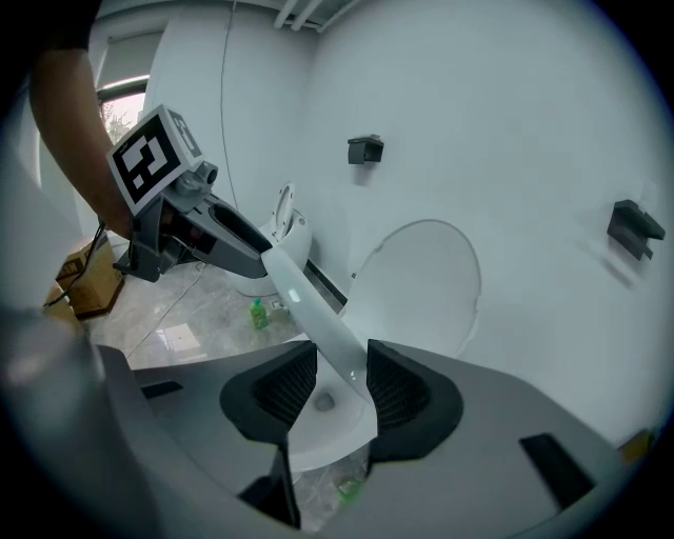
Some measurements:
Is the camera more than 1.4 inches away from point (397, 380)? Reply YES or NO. YES
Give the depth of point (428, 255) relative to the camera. 13.9 inches
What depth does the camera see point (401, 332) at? 15.9 inches
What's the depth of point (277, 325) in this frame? 36.8 inches
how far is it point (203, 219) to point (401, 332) 18.4 inches
